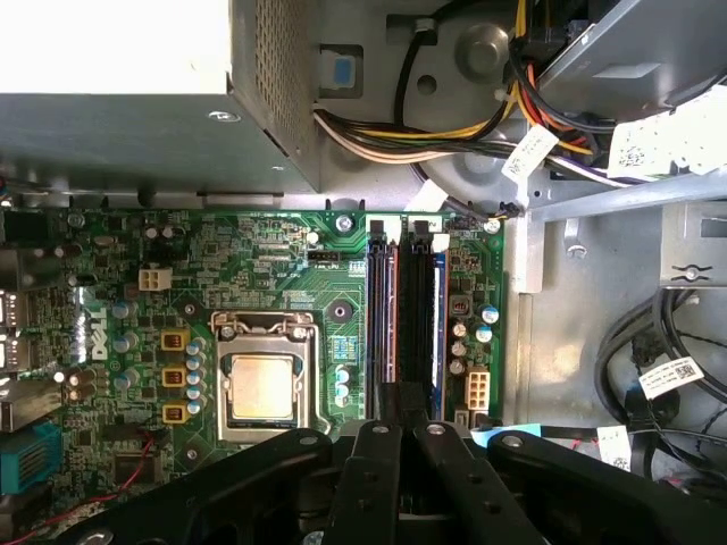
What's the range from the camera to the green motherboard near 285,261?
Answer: 22.2 cm
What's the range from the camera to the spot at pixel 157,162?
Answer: 14.6 cm
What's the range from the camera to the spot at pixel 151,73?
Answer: 7.7 cm
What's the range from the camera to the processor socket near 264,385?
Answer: 22.1 cm
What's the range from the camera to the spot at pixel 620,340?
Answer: 23.0 cm
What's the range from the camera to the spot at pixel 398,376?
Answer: 21.4 cm
